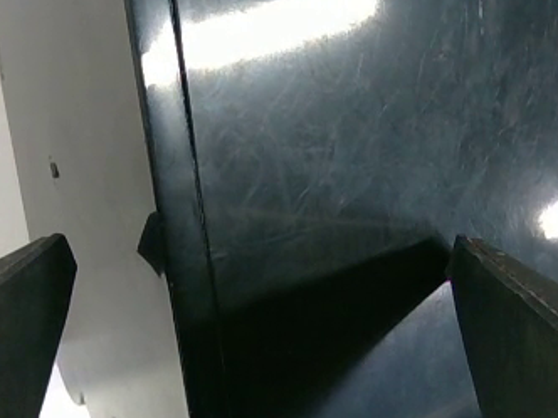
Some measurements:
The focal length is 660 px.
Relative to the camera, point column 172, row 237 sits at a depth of 126 mm.
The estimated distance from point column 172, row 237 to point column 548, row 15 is 110 mm.
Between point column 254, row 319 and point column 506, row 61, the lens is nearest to point column 254, row 319.
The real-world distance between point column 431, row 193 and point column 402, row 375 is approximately 43 mm.
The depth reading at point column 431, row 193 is 153 mm.
